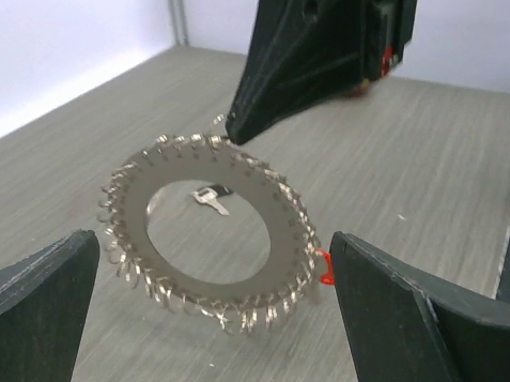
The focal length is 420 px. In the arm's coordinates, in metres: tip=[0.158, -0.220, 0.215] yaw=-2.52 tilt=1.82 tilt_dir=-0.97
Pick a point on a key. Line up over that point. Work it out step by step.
Key: pixel (206, 197)
Spot straight below the gripper: below the image
Offset right in the image ≈ -0.035 m
Offset up in the image ≈ 0.286 m
Image right, in the arm's axes = (cos(yaw), sin(yaw)) = (cos(-2.52), sin(-2.52)) = (-0.813, -0.582)
Image up, in the arm's axes = (-sin(yaw), cos(yaw)) = (0.582, -0.813)
Move = offset right × image right + offset up × image up = -0.035 × (-0.813, -0.582) + 0.286 × (0.582, -0.813) = (0.195, -0.212) m
Goal = tip + move = (0.158, -0.220) + (0.195, -0.212) = (0.353, -0.432) m
Length of the move = √(0.195² + (-0.212)²) = 0.288 m
Lined up already (within 0.02 m)? 0.288 ≥ 0.02, so no
